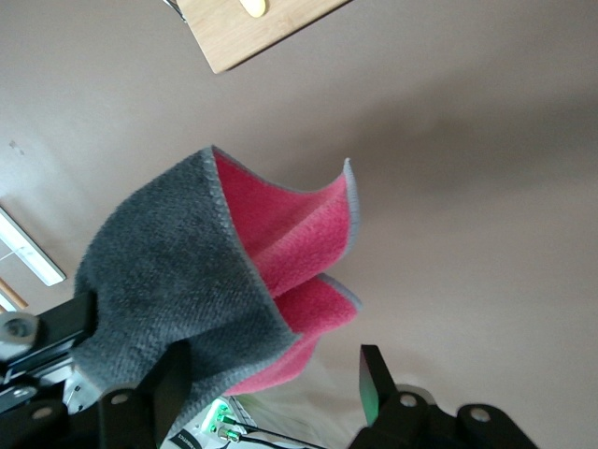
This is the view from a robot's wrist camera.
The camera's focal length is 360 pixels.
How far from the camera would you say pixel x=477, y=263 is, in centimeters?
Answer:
43.5
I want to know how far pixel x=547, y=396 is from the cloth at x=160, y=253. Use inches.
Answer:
22.9
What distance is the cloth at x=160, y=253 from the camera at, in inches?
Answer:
6.4
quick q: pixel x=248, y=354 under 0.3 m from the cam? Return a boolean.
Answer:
true
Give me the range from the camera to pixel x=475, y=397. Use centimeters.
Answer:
56.0
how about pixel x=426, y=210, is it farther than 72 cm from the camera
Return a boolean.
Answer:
false
